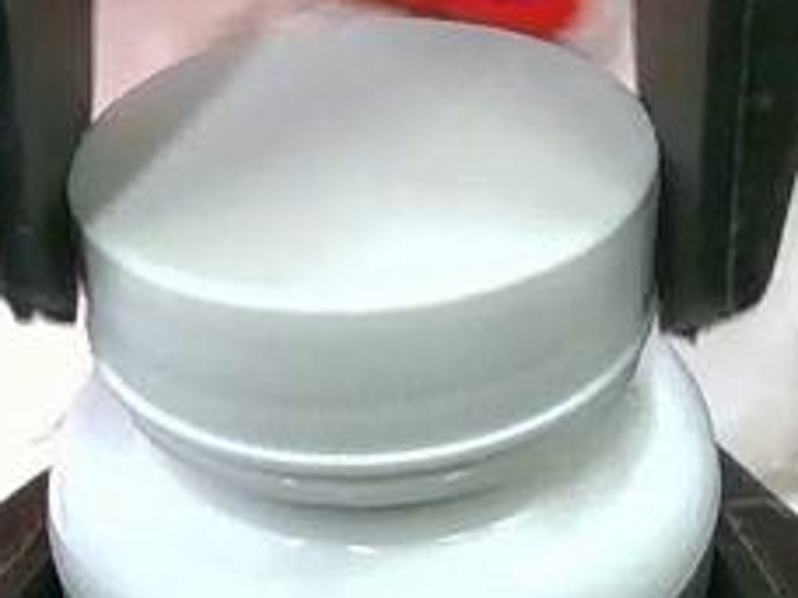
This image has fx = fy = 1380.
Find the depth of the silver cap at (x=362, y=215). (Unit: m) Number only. 0.082
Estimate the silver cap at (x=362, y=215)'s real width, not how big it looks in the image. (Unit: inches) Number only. 1.4
